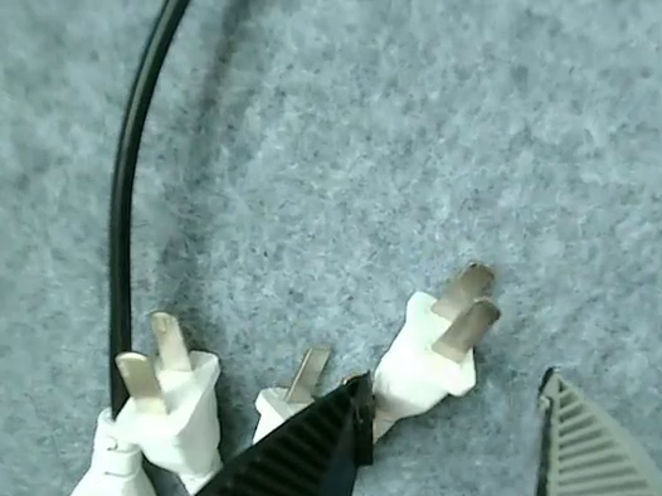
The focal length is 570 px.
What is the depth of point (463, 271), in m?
0.12
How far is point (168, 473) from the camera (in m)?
0.14
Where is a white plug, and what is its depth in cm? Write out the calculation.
Pixel: (423, 364)
Edges: (406, 416), (479, 263)
Size in pixels = √((479 − 406)² + (416 − 263)²) = 170 px
Physical size ≈ 3.7 cm
Depth = focal length × physical size ÷ size in pixels = 570 × 3.7 ÷ 170 = 12.4 cm
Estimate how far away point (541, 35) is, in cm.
10.2
